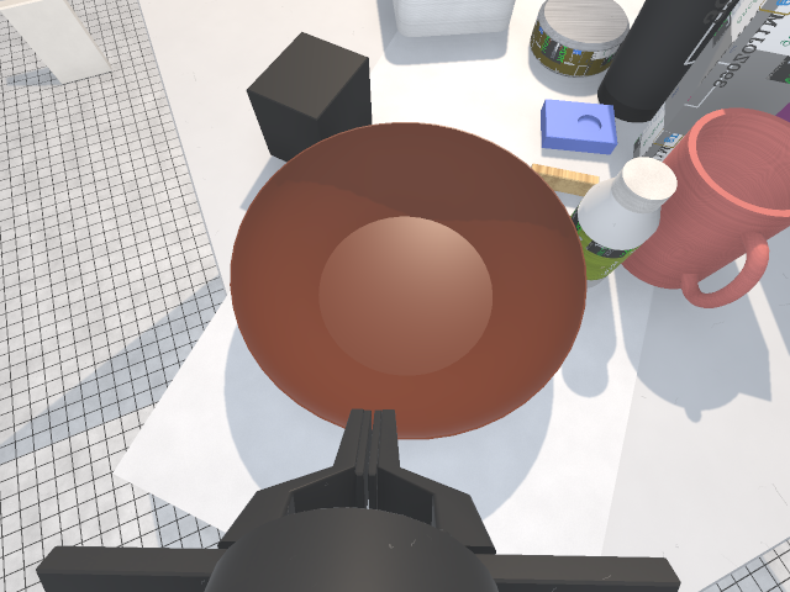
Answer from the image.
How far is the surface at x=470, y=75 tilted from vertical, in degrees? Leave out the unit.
90
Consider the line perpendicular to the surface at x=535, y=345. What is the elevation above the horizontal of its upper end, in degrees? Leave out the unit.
40
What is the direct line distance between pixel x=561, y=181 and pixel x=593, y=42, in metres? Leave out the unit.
0.15
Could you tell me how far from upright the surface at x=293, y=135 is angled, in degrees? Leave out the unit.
0
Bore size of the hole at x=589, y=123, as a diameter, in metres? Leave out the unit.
0.02
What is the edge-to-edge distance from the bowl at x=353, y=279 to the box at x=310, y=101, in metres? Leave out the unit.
0.01
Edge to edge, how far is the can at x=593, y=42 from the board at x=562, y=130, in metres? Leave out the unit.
0.04
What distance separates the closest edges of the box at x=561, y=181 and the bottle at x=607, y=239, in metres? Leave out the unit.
0.04
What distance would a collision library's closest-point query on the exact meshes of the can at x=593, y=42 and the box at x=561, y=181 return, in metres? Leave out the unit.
0.13
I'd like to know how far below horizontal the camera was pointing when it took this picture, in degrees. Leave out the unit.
67
